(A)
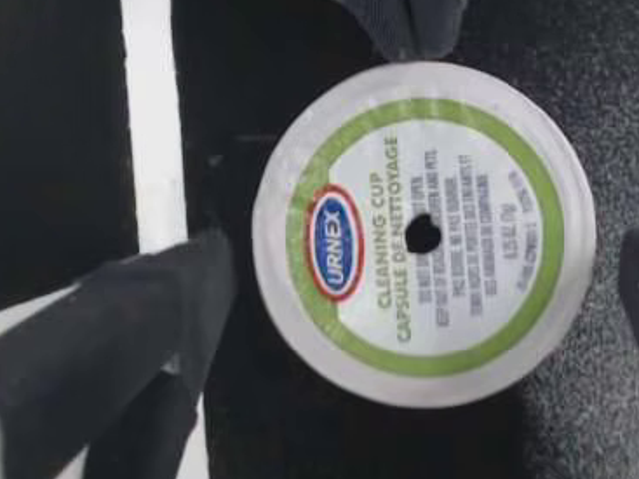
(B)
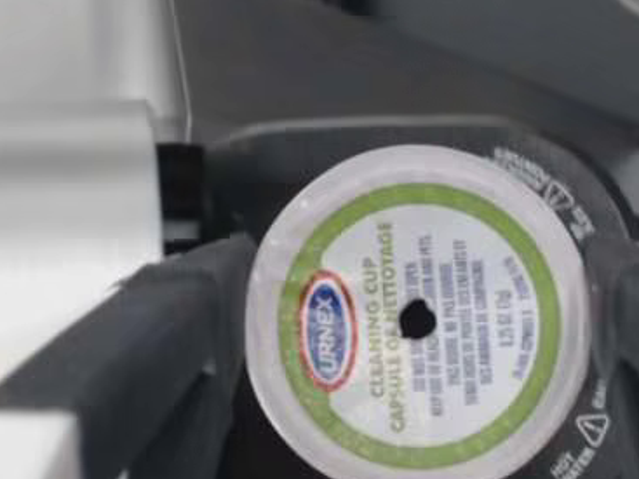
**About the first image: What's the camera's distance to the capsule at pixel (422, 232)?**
Approximately 16.6 cm.

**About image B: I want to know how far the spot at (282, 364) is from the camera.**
Close to 13.0 cm.

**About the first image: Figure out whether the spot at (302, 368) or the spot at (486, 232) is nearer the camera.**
Pretty sure it's the spot at (486, 232).

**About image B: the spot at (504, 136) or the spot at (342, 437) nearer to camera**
That's the spot at (342, 437).

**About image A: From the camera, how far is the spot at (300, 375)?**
Roughly 20.4 cm.

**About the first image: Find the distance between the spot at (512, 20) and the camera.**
About 20.4 cm from the camera.

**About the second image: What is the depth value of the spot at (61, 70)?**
30.2 cm, roughly.

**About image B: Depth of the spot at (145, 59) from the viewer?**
Around 28.7 cm.

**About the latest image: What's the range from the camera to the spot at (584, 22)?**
Estimated at 51.7 cm.

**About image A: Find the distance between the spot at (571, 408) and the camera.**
19.9 cm.

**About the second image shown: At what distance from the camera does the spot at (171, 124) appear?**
27.7 cm.

